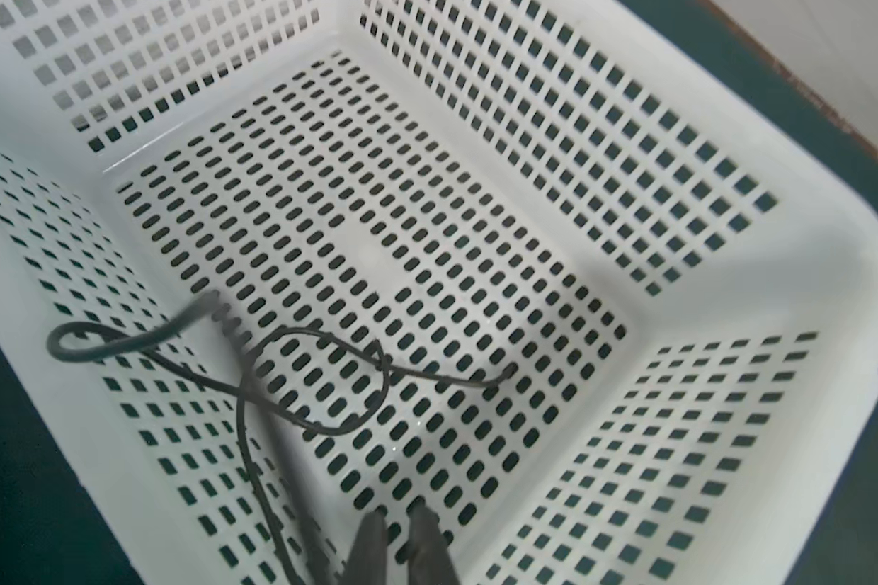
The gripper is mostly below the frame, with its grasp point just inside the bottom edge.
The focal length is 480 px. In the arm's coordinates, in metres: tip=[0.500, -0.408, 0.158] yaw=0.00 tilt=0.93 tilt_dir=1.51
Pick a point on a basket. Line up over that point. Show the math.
Basket: at (827, 207)
Going straight down, the gripper lands at: (367, 531)
Error right in the image: about 0.177 m
Error up in the image: about 0.106 m
Image right, in the arm's axes = (cos(yaw), sin(yaw)) = (cos(0.00), sin(0.00)) = (1.000, 0.000)
Image up, in the arm's axes = (-sin(yaw), cos(yaw)) = (0.000, 1.000)
Move = error right * image right + error up * image up = 0.177 * (1.000, 0.000) + 0.106 * (0.000, 1.000) = (0.177, 0.106) m
Goal = tip + move = (0.500, -0.408) + (0.177, 0.106) = (0.677, -0.302) m
Length of the move = sqrt(0.177^2 + 0.106^2) = 0.206 m
Lined up to begin with (within 0.02 m)? 0.206 >= 0.02, so no
